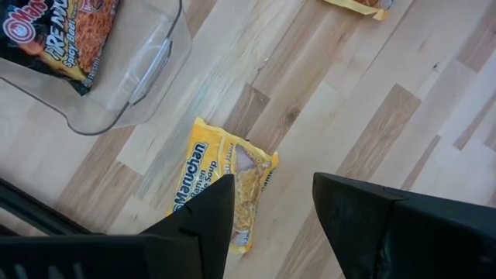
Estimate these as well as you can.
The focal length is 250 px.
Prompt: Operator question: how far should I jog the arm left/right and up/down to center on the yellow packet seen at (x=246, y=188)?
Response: left by 2 centimetres; down by 10 centimetres

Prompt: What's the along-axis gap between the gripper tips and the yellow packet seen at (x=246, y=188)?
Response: approximately 17 centimetres

